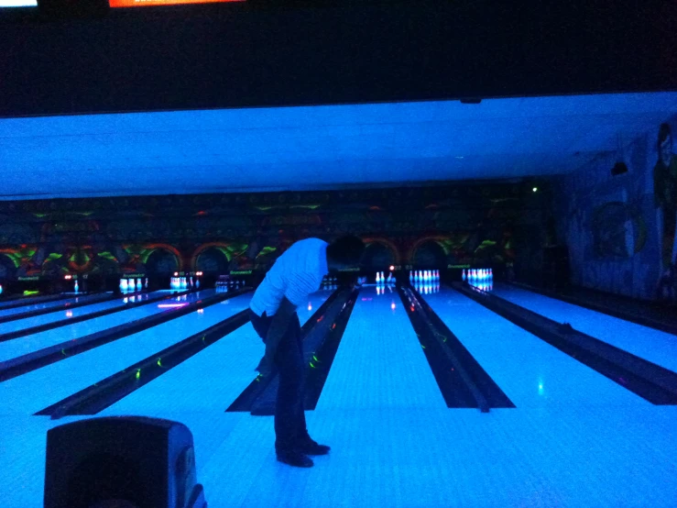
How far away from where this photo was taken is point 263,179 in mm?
10414

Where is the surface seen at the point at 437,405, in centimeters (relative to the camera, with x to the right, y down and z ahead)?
(55, 85, 313)

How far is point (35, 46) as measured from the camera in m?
2.27

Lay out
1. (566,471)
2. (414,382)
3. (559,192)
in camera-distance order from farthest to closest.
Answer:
(559,192) → (414,382) → (566,471)

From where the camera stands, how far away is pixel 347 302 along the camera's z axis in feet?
28.1

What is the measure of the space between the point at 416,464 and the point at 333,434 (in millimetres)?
522

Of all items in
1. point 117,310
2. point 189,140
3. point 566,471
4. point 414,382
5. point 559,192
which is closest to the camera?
point 566,471

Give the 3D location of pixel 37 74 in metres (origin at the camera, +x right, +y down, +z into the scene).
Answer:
(-1.24, -0.74, 2.31)

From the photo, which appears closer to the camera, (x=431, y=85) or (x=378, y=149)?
(x=431, y=85)

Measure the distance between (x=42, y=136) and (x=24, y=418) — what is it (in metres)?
4.24

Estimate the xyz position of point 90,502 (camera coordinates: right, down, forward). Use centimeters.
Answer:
(-61, 61, 137)

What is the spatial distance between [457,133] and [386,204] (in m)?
5.30

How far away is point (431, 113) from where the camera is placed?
5625 mm

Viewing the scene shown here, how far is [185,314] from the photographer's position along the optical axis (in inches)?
300

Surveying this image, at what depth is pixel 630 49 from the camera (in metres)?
2.17

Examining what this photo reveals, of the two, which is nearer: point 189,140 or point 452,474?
point 452,474

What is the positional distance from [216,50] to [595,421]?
8.11 ft

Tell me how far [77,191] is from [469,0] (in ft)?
36.0

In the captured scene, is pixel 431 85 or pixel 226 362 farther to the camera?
pixel 226 362

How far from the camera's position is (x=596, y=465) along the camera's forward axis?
7.30 ft

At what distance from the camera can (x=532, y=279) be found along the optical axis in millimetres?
11297

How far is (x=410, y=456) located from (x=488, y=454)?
330 mm

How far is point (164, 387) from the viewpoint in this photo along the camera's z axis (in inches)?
145
